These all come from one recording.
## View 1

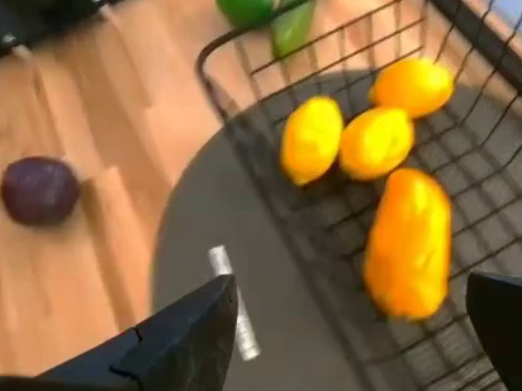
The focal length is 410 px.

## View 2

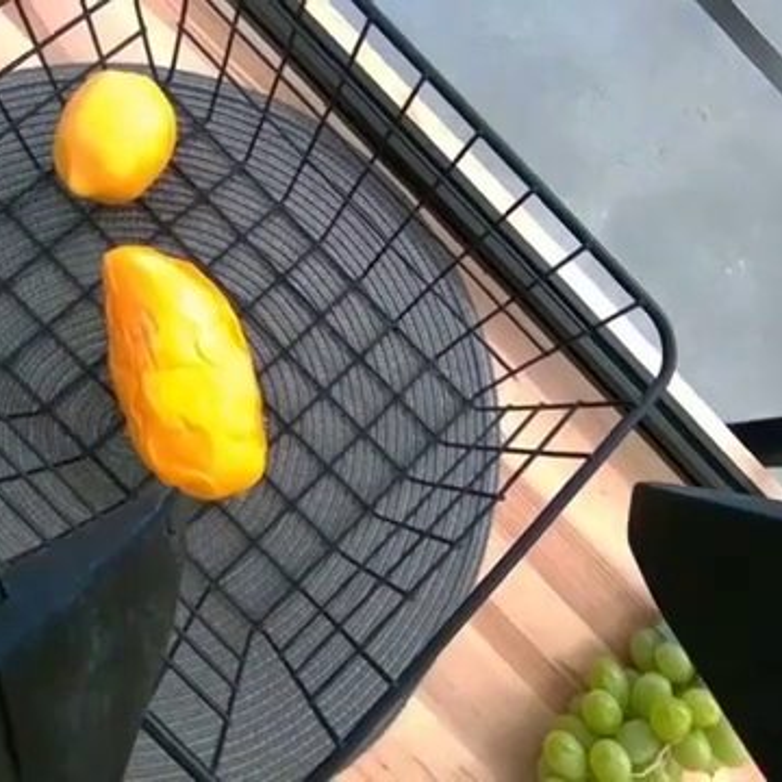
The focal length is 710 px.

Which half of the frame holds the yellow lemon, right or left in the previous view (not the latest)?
Right.
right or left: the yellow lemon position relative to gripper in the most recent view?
Left.
